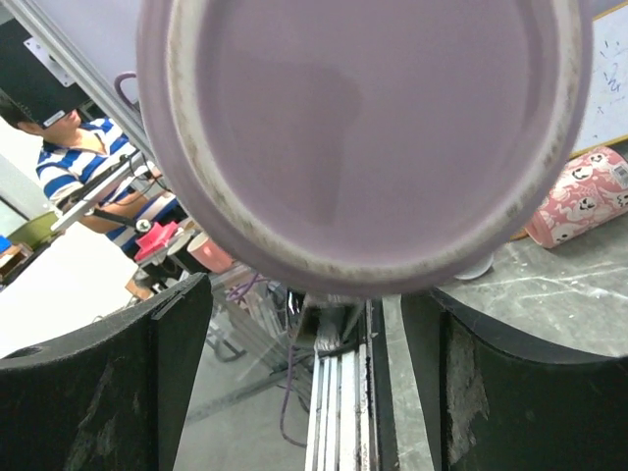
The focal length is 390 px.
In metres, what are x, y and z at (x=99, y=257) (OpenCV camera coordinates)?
(-1.609, 0.180, 2.778)

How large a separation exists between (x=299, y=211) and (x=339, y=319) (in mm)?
545

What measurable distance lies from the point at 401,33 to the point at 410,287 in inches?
1.80

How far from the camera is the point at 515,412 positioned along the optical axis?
7.4 centimetres

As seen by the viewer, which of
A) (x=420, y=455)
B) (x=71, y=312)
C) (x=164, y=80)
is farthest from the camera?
(x=71, y=312)

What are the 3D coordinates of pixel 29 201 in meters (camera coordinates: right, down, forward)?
(-2.149, -0.229, 2.812)

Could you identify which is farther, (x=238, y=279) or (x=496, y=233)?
(x=238, y=279)

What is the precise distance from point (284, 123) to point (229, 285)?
974 mm

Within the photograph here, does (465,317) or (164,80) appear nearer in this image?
(164,80)

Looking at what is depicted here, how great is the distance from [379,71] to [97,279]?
3142mm

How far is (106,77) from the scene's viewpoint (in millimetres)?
747

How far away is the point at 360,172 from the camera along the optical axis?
0.228ft

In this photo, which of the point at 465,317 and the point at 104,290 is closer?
the point at 465,317

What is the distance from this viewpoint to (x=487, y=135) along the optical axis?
70 millimetres

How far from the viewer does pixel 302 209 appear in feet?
0.231

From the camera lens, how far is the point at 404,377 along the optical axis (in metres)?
0.489

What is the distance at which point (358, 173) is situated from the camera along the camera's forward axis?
0.229 ft

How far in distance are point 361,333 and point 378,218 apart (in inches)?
21.39

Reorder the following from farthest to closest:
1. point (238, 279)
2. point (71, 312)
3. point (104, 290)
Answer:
1. point (104, 290)
2. point (71, 312)
3. point (238, 279)

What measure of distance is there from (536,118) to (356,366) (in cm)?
52.2

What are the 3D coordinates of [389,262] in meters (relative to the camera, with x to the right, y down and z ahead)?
(0.013, 0.006, 0.073)

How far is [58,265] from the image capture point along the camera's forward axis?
258.0 cm

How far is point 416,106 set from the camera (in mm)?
67
